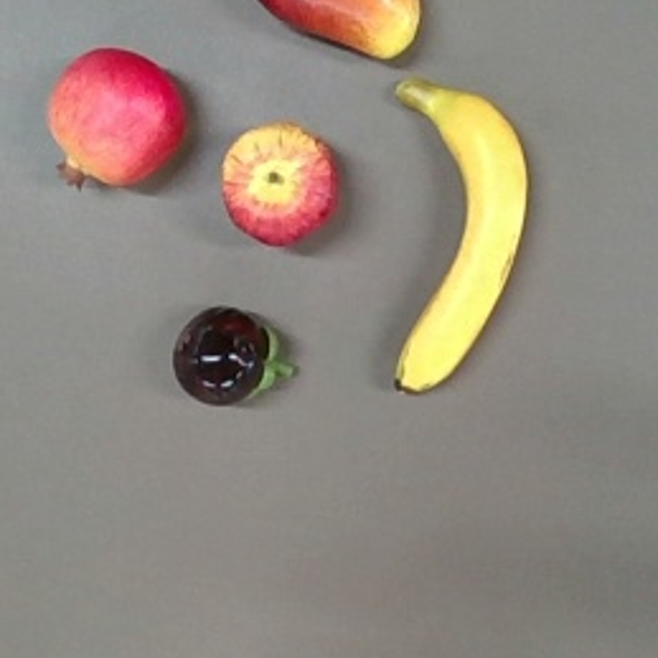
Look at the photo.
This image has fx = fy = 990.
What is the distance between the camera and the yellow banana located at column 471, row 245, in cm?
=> Somewhere near 59.2 centimetres.
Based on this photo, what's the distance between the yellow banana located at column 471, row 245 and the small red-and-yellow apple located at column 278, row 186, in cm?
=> It's about 12.1 centimetres.
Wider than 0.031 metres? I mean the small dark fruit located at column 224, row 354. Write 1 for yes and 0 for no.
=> 1
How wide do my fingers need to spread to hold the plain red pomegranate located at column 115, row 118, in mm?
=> About 81 millimetres across.
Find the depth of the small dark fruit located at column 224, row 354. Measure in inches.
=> 23.7 inches.
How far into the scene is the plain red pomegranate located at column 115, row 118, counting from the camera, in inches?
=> Somewhere near 22.2 inches.
